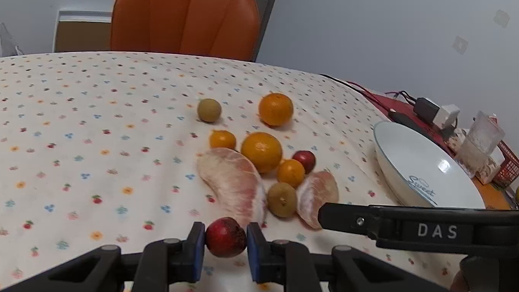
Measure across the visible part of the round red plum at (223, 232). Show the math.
Physical span ≈ 2.1 cm
Opposite edges: (218, 219), (233, 257)
Span in the image = √((233 - 218)² + (257 - 219)²) = 41 px
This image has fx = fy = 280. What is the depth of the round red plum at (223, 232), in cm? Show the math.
Distance from the camera = focal length · physical span / span in the image = 280 · 2.1 / 41 = 14.3 cm
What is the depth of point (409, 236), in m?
0.110
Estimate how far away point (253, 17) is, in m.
0.851
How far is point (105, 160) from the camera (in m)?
0.230
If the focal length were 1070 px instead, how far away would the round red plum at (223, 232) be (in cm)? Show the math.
Distance from the camera = focal length · physical span / span in the image = 1070 · 2.1 / 41 = 54.8 cm
